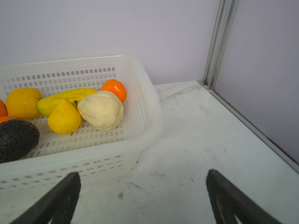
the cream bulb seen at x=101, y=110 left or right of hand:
left
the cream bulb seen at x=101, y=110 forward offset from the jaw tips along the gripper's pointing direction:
13 cm
